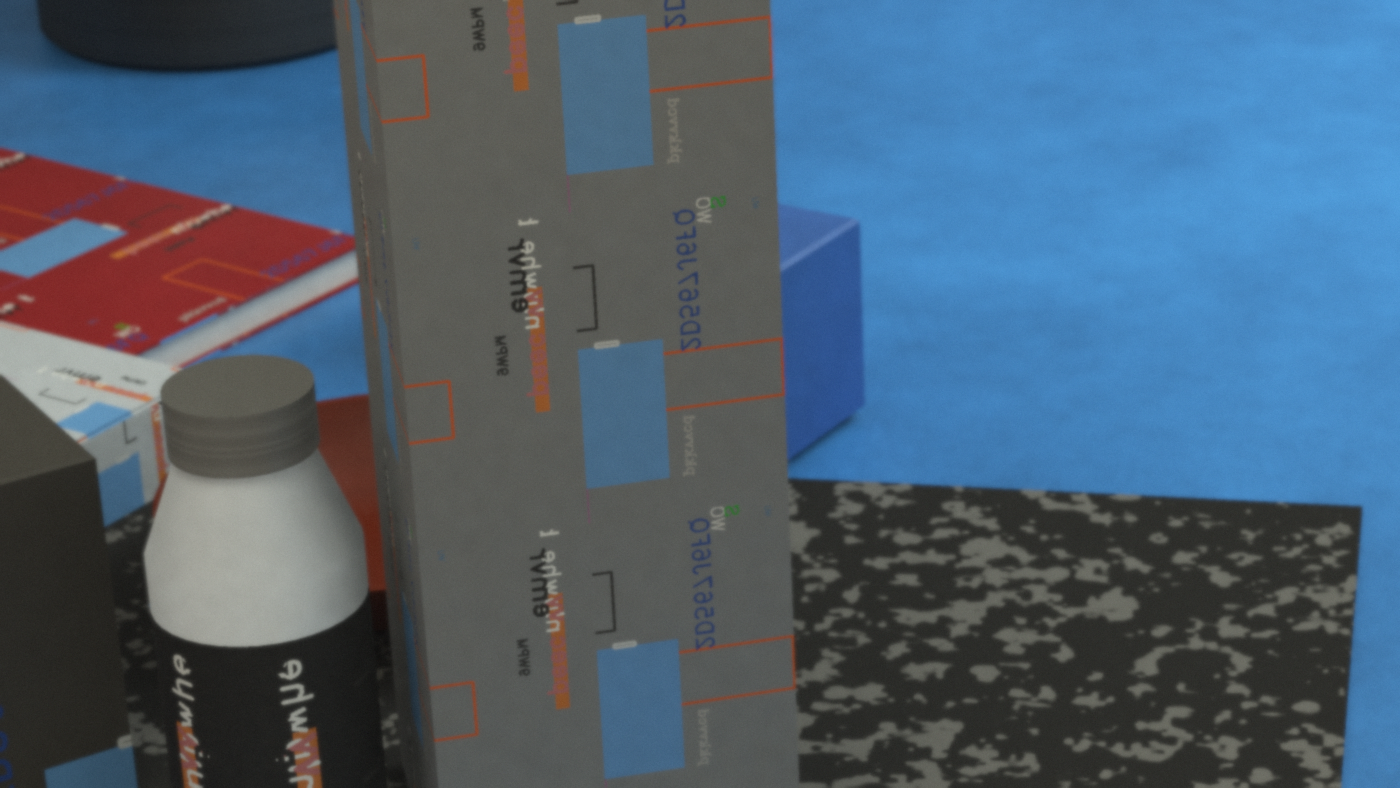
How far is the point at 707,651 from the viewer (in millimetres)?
704

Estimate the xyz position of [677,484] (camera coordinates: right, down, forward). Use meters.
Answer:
(-0.004, 0.018, 0.688)

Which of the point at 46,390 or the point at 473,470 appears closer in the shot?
the point at 473,470

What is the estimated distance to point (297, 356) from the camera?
995 mm

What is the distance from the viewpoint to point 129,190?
1.089 meters

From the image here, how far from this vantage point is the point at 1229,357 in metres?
0.967

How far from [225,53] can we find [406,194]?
1.912 ft

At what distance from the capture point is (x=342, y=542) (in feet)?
2.284

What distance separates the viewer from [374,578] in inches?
33.64

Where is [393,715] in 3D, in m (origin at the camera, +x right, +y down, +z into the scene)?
(-0.069, 0.073, 0.801)

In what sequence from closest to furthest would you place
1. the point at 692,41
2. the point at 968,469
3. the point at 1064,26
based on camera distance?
the point at 692,41 → the point at 968,469 → the point at 1064,26

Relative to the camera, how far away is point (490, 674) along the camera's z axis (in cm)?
69.6

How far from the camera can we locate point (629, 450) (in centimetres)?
68.3

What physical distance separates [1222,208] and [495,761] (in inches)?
17.09

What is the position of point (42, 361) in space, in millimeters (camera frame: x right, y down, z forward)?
(-172, -9, 928)

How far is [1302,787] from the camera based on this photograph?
0.755 m

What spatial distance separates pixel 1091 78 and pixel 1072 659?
40.7cm

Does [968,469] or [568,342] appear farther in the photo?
[968,469]

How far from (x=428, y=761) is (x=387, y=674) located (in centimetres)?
10.3

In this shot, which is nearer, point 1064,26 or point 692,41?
point 692,41

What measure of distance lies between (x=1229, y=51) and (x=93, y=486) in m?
0.565

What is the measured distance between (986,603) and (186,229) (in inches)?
12.84

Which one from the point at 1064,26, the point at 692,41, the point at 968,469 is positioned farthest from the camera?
the point at 1064,26
